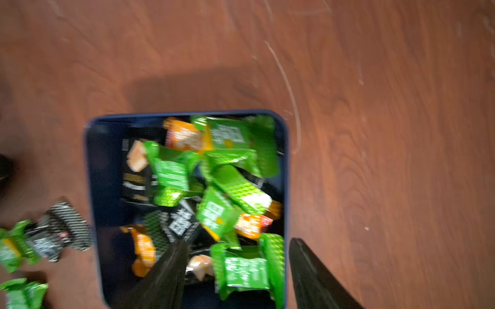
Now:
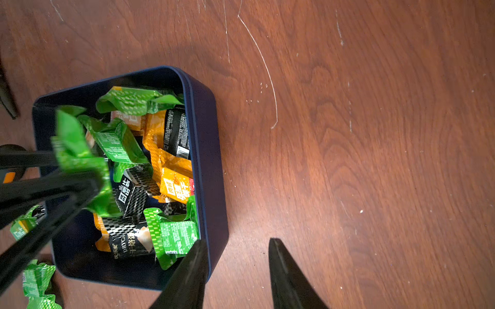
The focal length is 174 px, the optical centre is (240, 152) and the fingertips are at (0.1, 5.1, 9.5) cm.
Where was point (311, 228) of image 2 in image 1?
[323, 242]
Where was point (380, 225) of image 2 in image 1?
[381, 240]
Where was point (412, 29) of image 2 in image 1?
[419, 78]
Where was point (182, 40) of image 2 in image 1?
[207, 59]
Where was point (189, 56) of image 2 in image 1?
[213, 76]
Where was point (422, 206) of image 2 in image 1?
[415, 225]
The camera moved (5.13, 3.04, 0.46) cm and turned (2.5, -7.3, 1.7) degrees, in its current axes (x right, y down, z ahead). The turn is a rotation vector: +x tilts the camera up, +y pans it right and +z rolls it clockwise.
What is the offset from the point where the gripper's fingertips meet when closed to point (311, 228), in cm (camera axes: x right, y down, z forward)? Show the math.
In image 1: (323, 242)
Lens distortion: small
Without the rotation = (323, 242) rotated by (-2.5, 7.3, -1.7) degrees = (358, 256)
Shift in x = 358 - 311 = 47 px
Pixels from centre = 358 - 240 = 118 px
Depth = (focal length · move right - pixels from centre · move ahead) / shift = (174 · 5.13 - 118 · 0.46) / 47 = (892.62 - 54.28) / 47 = 838.34 / 47 = 17.8 cm
Right of the camera ≈ 7.3 cm
Down from the camera ≈ 7.3 cm
Offset = (right, down, depth) - fingertips = (7.3, 7.3, 17.8) - (0.1, 5.1, 9.5) = (7.2, 2.2, 8.3) cm
Would the fingertips close on that exact spot? no
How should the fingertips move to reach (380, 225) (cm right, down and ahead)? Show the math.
In image 1: (381, 240)
Lens distortion: small
Without the rotation = (381, 240) rotated by (-2.5, 7.3, -1.7) degrees = (430, 257)
Shift in x = 430 - 380 = 50 px
Pixels from centre = 430 - 240 = 190 px
Depth = (focal length · move right - pixels from centre · move ahead) / shift = (174 · 5.13 - 190 · 0.46) / 50 = (892.62 - 87.4) / 50 = 805.22 / 50 = 16.1 cm
Right of the camera ≈ 13.1 cm
Down from the camera ≈ 6.4 cm
Offset = (right, down, depth) - fingertips = (13.1, 6.4, 16.1) - (0.1, 5.1, 9.5) = (13.0, 1.3, 6.6) cm
Would the fingertips close on that exact spot? no
